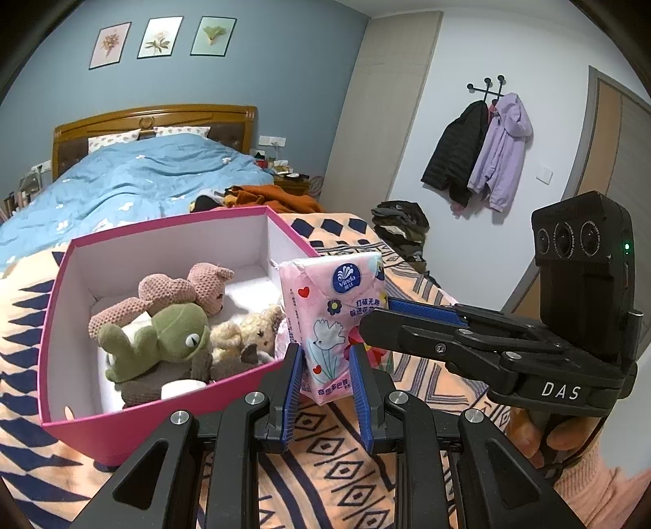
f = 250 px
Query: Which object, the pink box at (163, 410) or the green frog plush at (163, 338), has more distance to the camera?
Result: The green frog plush.
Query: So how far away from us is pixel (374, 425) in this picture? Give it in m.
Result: 0.069 m.
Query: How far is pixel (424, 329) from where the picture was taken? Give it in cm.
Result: 10.4 cm.
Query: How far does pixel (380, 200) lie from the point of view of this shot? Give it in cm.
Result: 186.0 cm.
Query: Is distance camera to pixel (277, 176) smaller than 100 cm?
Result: No.
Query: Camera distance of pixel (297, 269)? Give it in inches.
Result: 4.6 in.
